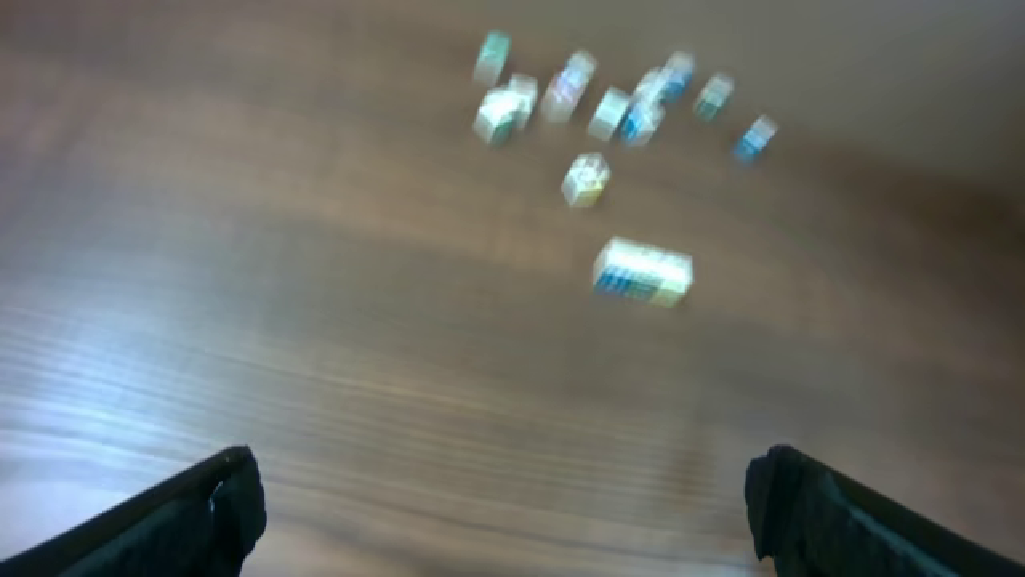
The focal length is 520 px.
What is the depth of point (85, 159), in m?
0.42
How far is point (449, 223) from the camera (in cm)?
49.5
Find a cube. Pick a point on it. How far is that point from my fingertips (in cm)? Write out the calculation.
Where the fingertips would meet: at (508, 474), depth ≈ 9.5 cm
Cube: at (588, 173), depth ≈ 54.5 cm
Ahead = object depth - fingertip depth = 54.5 - 9.5 = 45.0 cm
Right of the fingertips ≈ 7.9 cm
Down from the fingertips ≈ -15.6 cm
Distance = √(ahead² + right² + down²) = √(45.0² + 7.9² + (-15.6)²) = 48.3 cm
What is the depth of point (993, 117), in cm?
77.4
